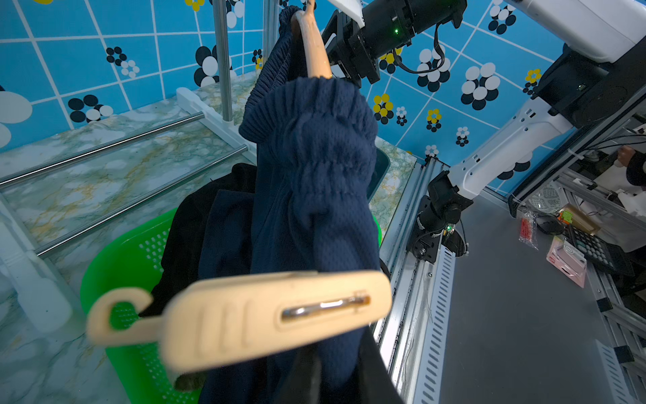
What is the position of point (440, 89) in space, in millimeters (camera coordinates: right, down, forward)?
(331, -290, 700)

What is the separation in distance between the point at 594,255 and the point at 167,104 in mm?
1304

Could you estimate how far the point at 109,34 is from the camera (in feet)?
1.58

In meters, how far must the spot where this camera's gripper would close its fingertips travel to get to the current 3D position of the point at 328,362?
0.03

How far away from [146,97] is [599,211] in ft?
4.89

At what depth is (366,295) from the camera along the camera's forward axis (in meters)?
0.07

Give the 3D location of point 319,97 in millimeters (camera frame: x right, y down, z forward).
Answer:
(-5, -31, 82)

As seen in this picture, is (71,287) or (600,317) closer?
(71,287)

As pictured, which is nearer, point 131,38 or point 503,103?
point 131,38

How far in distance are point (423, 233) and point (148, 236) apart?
54.8 centimetres

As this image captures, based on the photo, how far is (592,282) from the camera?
623 millimetres

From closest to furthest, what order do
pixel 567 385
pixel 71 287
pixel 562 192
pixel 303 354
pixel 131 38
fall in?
pixel 303 354
pixel 71 287
pixel 567 385
pixel 131 38
pixel 562 192

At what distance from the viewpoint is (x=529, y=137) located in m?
0.36

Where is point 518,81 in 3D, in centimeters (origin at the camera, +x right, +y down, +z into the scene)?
(49.6, -27.2, 60.6)

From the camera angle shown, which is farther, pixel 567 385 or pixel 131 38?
pixel 131 38

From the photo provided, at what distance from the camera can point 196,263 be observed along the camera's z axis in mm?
308

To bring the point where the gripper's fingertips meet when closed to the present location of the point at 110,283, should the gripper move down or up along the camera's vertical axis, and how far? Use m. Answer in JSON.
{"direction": "down", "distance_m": 0.059}

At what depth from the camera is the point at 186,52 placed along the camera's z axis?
63.6 cm

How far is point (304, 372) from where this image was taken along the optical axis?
2.46 inches

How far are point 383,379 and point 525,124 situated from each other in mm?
452

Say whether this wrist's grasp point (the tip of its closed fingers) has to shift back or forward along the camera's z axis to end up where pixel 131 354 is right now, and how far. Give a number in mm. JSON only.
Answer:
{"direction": "forward", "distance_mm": 142}

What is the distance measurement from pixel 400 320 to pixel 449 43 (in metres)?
0.67

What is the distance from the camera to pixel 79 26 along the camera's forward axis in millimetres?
441

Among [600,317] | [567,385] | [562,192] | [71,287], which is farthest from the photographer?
[562,192]

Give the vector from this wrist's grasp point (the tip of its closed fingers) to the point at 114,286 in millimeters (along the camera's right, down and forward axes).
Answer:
(-276, 63, 189)

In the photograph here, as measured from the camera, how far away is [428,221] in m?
0.55

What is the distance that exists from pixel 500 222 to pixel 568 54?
506 mm
